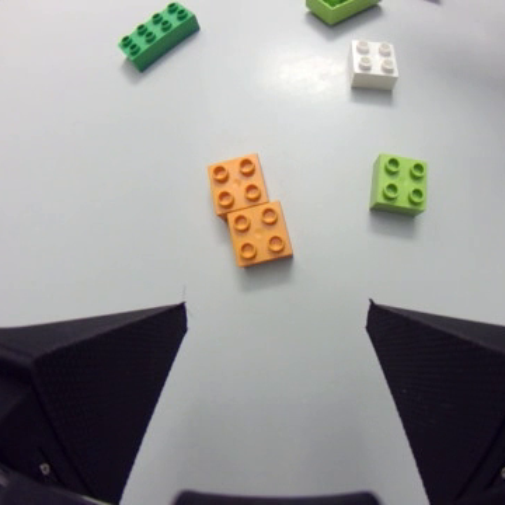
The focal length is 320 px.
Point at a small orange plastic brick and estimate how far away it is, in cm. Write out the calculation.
Pixel: (256, 223)
Endpoints: (252, 206), (265, 261)
Span in pixels = √((265 - 252)² + (261 - 206)²) = 57 px
Physical span ≈ 3.1 cm
Depth = focal length · physical span / span in pixels = 320 · 3.1 / 57 = 17.4 cm
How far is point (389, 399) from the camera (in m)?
0.174
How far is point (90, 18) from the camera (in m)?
0.247
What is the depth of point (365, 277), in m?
0.187
